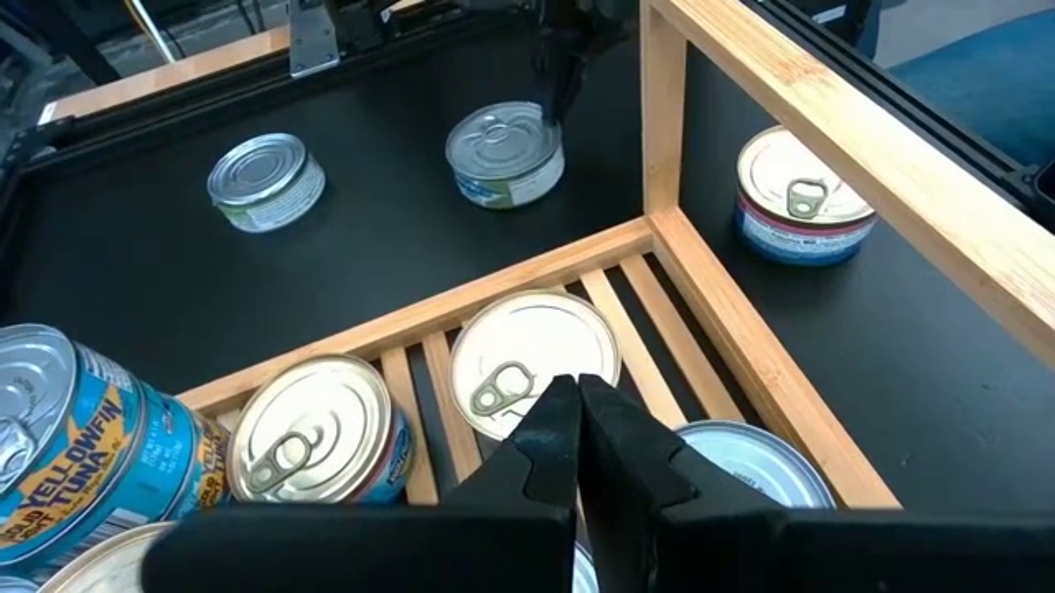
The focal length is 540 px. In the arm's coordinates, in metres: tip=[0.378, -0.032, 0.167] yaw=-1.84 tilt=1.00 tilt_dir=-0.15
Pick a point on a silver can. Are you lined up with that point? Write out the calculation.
Silver can: at (503, 145)
Spot straight below the gripper: (626, 559)
Error right in the picture ≈ -0.058 m
Error up in the picture ≈ 0.270 m
Picture right, in the arm's axes = (cos(yaw), sin(yaw)) = (cos(-1.84), sin(-1.84)) = (-0.266, -0.964)
Picture up, in the arm's axes = (-sin(yaw), cos(yaw)) = (0.964, -0.266)
Move = error right × picture right + error up × picture up = -0.058 × (-0.266, -0.964) + 0.270 × (0.964, -0.266) = (0.276, -0.016) m
Goal = tip + move = (0.378, -0.032) + (0.276, -0.016) = (0.654, -0.048) m
Length of the move = √(0.276² + (-0.016)²) = 0.276 m
Lined up (within 0.02 m)? 0.276 ≥ 0.02, so no
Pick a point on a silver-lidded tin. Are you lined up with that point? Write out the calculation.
Silver-lidded tin: at (266, 183)
Spot straight below the gripper: (626, 559)
Error right in the picture ≈ -0.243 m
Error up in the picture ≈ 0.265 m
Picture right, in the arm's axes = (cos(yaw), sin(yaw)) = (cos(-1.84), sin(-1.84)) = (-0.266, -0.964)
Picture up, in the arm's axes = (-sin(yaw), cos(yaw)) = (0.964, -0.266)
Move = error right × picture right + error up × picture up = -0.243 × (-0.266, -0.964) + 0.265 × (0.964, -0.266) = (0.320, 0.164) m
Goal = tip + move = (0.378, -0.032) + (0.320, 0.164) = (0.698, 0.132) m
Length of the move = √(0.320² + 0.164²) = 0.360 m
Lined up (within 0.02 m)? 0.360 ≥ 0.02, so no
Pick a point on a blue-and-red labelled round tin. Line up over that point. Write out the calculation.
Blue-and-red labelled round tin: at (803, 221)
Spot straight below the gripper: (626, 559)
Error right in the picture ≈ 0.116 m
Error up in the picture ≈ 0.160 m
Picture right, in the arm's axes = (cos(yaw), sin(yaw)) = (cos(-1.84), sin(-1.84)) = (-0.266, -0.964)
Picture up, in the arm's axes = (-sin(yaw), cos(yaw)) = (0.964, -0.266)
Move = error right × picture right + error up × picture up = 0.116 × (-0.266, -0.964) + 0.160 × (0.964, -0.266) = (0.123, -0.154) m
Goal = tip + move = (0.378, -0.032) + (0.123, -0.154) = (0.501, -0.186) m
Length of the move = √(0.123² + (-0.154)²) = 0.197 m
Lined up to begin with (within 0.02 m)? 0.197 ≥ 0.02, so no
